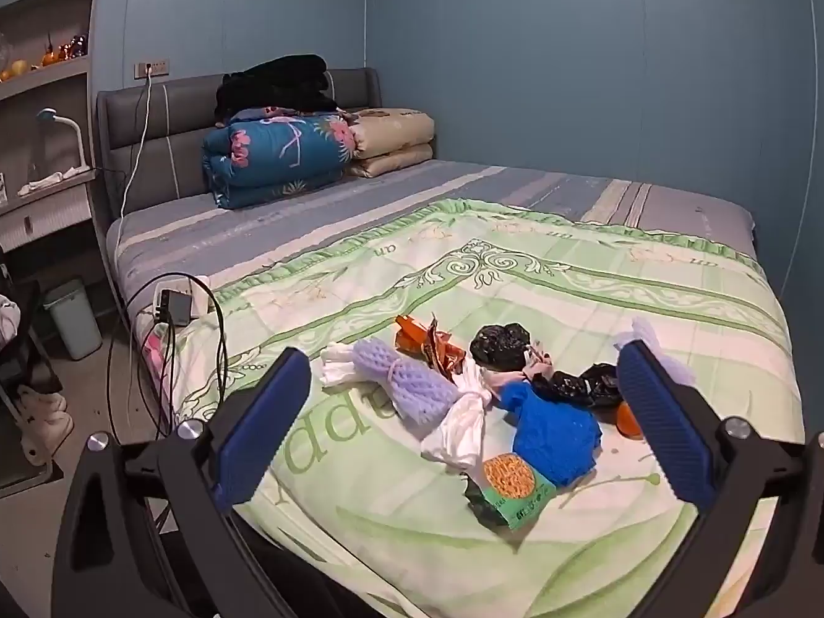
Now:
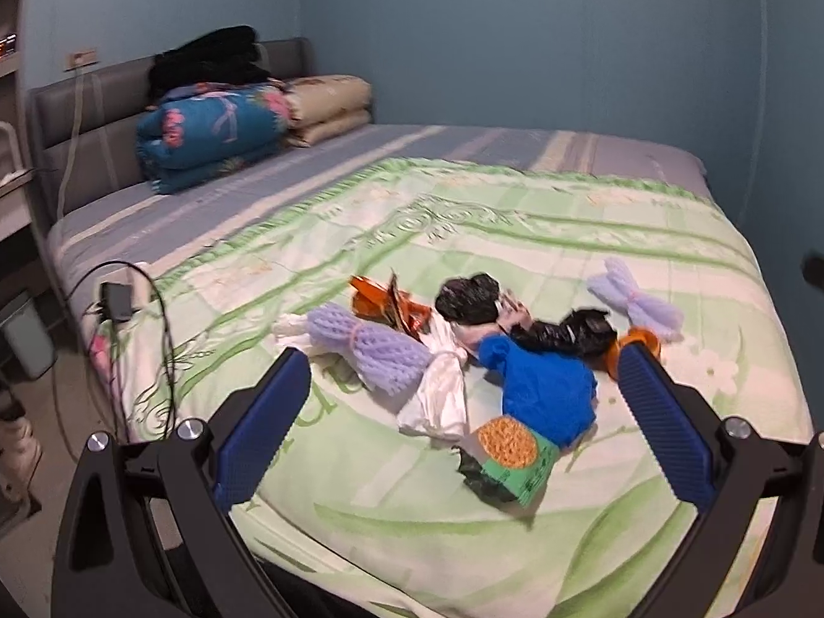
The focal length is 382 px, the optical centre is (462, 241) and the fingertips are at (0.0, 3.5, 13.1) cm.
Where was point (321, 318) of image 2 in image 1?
[366, 350]
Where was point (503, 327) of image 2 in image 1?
[527, 375]
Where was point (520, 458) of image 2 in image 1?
[517, 490]
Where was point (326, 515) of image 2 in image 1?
[344, 517]
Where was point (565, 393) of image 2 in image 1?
[570, 440]
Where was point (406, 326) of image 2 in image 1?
[440, 365]
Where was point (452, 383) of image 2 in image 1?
[472, 420]
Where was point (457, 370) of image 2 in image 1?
[479, 409]
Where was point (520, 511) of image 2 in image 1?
[509, 535]
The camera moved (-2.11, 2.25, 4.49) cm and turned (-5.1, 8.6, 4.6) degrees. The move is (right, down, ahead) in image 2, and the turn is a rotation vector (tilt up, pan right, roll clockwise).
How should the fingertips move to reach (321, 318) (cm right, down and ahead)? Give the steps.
In image 1: (366, 350)
Lens distortion: too large to triangulate
Depth ≈ 34.5 cm
Right of the camera ≈ -13.6 cm
Down from the camera ≈ 7.4 cm
From the fingertips = (right, down, depth) − fingertips = (-13.6, 7.4, 34.5) − (0.0, 3.5, 13.1) = (-13.6, 3.9, 21.4) cm
Between the fingers? no
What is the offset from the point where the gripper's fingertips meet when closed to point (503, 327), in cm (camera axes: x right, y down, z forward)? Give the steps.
In image 1: (527, 375)
Lens distortion: too large to triangulate
Depth ≈ 38.7 cm
Right of the camera ≈ 4.2 cm
Down from the camera ≈ 9.0 cm
From the fingertips = (right, down, depth) − fingertips = (4.2, 9.0, 38.7) − (0.0, 3.5, 13.1) = (4.2, 5.5, 25.6) cm
Between the fingers? no
